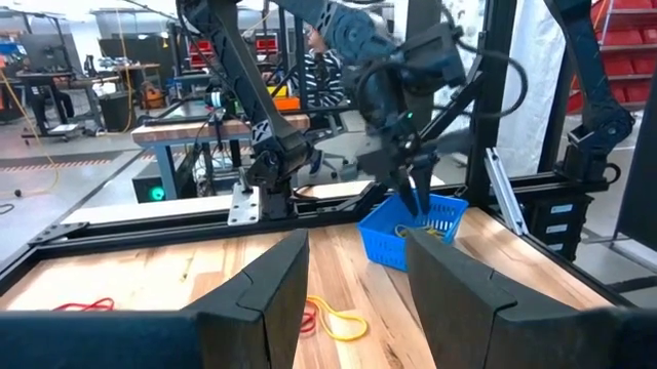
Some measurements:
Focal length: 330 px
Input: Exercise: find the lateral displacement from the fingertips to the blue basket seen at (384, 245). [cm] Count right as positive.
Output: 5.9
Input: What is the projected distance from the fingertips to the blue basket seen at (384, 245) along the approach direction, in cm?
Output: 28.7
